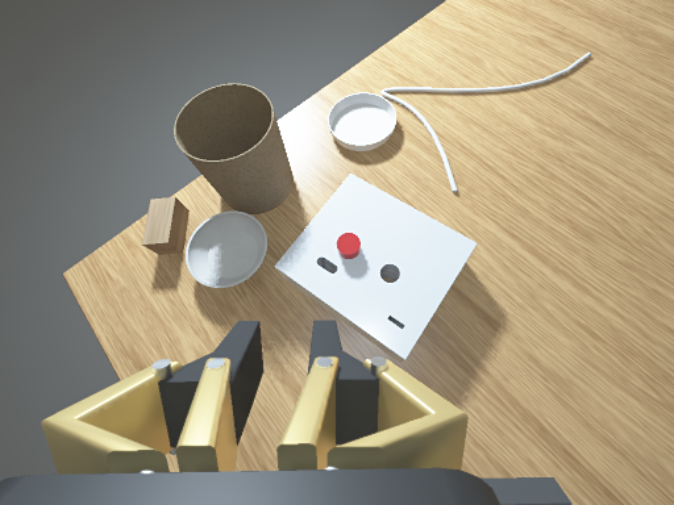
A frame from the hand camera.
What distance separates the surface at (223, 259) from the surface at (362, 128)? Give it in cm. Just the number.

24

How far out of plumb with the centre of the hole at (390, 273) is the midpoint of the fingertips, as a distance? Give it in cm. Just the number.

9

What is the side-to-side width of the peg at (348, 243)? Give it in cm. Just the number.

2

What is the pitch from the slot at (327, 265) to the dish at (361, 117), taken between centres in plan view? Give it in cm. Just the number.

21

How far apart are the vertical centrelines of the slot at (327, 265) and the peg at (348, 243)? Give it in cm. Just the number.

3

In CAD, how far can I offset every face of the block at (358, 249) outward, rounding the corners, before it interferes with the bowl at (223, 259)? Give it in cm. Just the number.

2

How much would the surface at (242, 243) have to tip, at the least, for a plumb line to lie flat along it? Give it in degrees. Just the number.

90

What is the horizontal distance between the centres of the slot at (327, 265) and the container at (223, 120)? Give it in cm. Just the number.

16

